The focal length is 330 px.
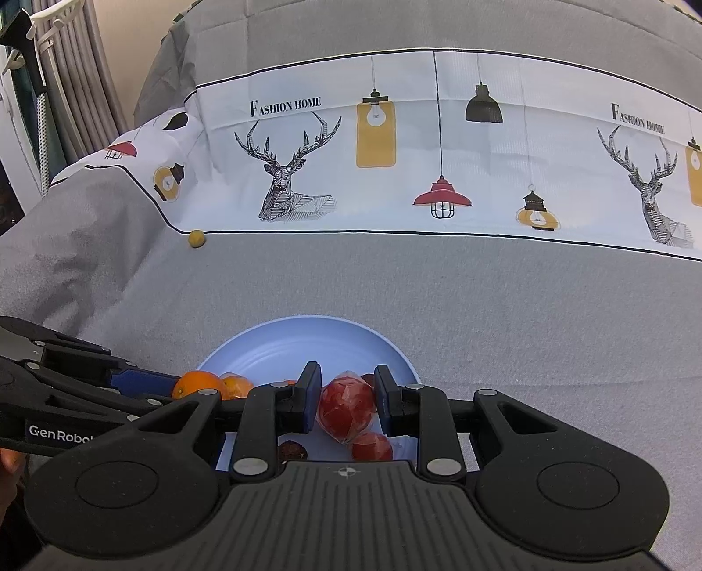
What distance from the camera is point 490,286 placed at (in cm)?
31.8

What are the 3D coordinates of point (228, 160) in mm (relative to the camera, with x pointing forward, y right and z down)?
(533, -217, -244)

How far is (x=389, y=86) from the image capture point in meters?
0.427

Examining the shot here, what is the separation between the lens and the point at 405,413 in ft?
0.309

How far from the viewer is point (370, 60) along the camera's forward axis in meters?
0.417

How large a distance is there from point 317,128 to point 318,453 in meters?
0.466

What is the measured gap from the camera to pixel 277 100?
475 millimetres

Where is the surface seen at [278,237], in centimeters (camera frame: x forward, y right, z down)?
(43.5, -9.4, -7.8)

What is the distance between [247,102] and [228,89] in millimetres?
49

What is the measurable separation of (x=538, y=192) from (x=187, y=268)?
507 millimetres

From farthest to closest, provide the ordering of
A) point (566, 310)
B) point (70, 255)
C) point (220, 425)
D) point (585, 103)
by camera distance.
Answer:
1. point (585, 103)
2. point (70, 255)
3. point (566, 310)
4. point (220, 425)

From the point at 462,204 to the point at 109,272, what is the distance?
503 mm

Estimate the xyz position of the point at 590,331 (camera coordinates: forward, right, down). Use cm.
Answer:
(25.4, 23.5, 3.6)

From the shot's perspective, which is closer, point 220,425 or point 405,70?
point 220,425

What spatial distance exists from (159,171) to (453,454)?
552 millimetres

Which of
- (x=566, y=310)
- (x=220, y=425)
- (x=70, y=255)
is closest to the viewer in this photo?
(x=220, y=425)

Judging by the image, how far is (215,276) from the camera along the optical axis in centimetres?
39.3

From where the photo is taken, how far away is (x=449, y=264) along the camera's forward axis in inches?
13.82

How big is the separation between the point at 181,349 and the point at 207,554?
0.319 m

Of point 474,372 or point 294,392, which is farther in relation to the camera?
point 474,372

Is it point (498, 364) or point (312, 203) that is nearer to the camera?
point (498, 364)

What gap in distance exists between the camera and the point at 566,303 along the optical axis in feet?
0.930

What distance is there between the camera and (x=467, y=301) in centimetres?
31.0
